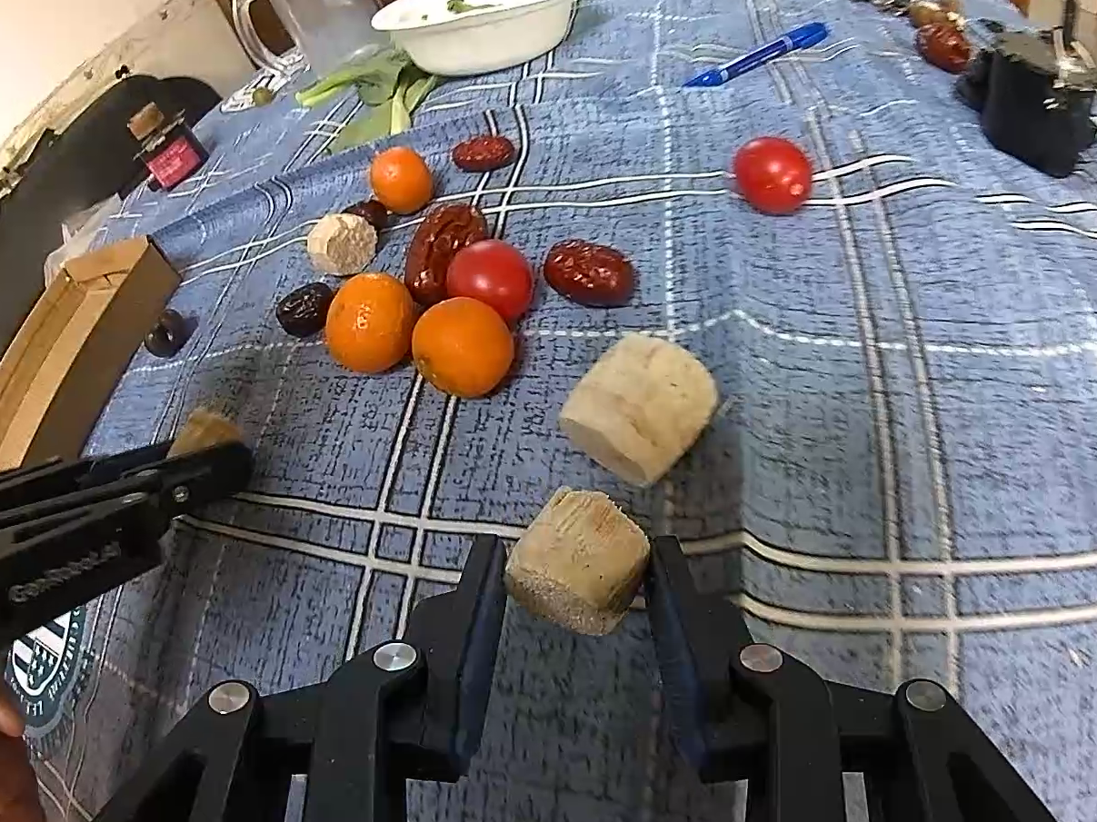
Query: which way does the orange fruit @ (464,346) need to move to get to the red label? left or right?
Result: left
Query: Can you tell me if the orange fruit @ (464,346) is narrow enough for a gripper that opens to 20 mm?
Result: nope
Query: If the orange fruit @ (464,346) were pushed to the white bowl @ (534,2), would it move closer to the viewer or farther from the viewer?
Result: farther
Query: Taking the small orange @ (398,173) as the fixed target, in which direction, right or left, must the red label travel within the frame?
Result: right
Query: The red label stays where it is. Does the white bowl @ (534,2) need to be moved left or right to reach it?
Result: left
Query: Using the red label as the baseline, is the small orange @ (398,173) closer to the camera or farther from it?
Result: closer
